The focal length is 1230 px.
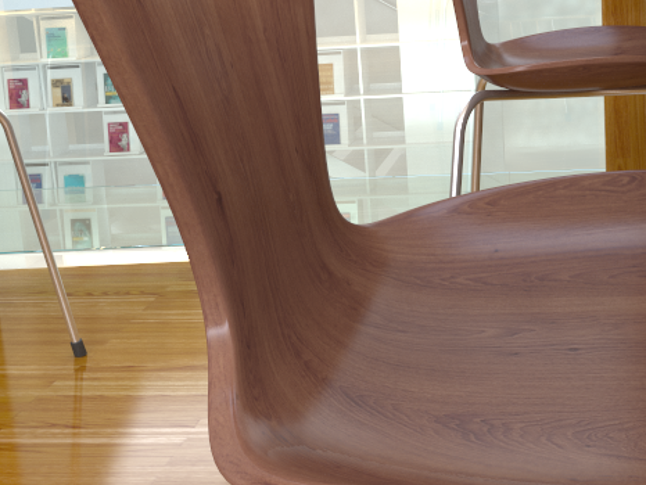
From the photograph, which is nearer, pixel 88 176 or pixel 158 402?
pixel 158 402

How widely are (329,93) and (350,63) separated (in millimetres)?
62

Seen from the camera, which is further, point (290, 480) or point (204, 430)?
point (204, 430)

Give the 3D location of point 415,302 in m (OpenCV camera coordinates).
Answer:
(0.04, 0.03, 0.55)

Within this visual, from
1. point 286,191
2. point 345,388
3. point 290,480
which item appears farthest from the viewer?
point 286,191

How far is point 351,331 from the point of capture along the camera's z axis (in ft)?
1.62

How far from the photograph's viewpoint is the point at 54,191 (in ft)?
7.07

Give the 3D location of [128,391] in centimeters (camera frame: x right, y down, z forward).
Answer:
(-24, 19, 156)

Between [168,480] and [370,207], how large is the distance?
90cm

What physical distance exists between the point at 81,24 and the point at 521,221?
1574 millimetres

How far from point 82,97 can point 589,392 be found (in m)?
1.76

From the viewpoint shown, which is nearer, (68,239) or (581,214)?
(581,214)

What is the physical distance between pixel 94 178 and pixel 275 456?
6.02 ft

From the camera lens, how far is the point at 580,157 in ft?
6.67

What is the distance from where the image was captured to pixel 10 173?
2.16 meters

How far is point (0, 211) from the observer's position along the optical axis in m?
2.17

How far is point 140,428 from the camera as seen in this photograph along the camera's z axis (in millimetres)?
1433

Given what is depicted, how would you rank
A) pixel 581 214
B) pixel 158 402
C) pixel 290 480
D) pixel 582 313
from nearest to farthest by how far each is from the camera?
pixel 290 480, pixel 582 313, pixel 581 214, pixel 158 402

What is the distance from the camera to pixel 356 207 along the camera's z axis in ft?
6.88

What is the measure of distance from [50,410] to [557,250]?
1.03m

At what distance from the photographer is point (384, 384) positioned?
17.9 inches

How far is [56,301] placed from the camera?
1.99m

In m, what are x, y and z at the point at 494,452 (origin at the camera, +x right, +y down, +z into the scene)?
(0.05, 0.07, 0.39)
